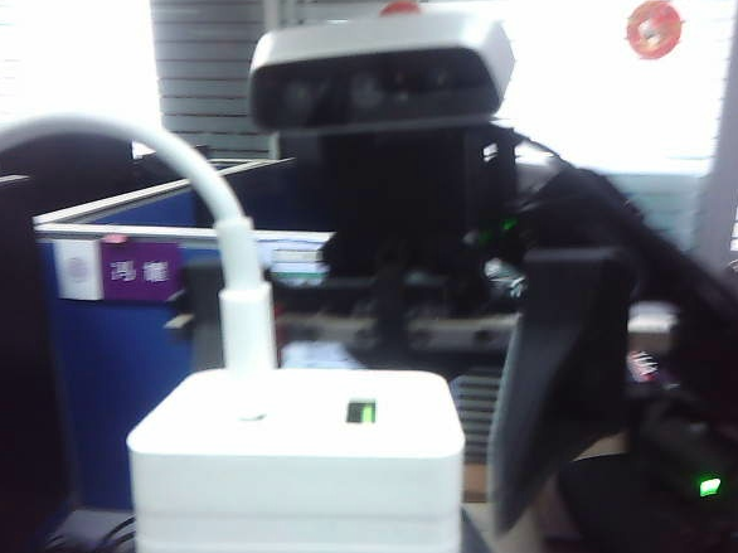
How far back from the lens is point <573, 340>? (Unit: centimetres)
Around 16.3 centimetres.

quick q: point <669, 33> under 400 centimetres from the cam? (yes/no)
Yes.

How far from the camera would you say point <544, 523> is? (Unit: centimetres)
Around 203.3 centimetres.

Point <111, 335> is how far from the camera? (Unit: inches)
Around 31.9 inches.

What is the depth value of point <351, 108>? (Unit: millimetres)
Around 171 millimetres.

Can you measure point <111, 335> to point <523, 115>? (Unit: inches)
Around 56.5 inches.

